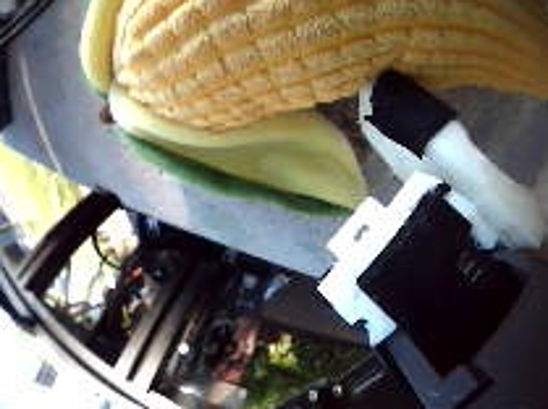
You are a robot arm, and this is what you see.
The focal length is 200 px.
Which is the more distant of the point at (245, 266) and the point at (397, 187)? point at (245, 266)
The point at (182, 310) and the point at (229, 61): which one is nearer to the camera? point at (229, 61)
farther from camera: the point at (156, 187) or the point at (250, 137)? point at (156, 187)
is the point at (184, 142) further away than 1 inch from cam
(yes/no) yes
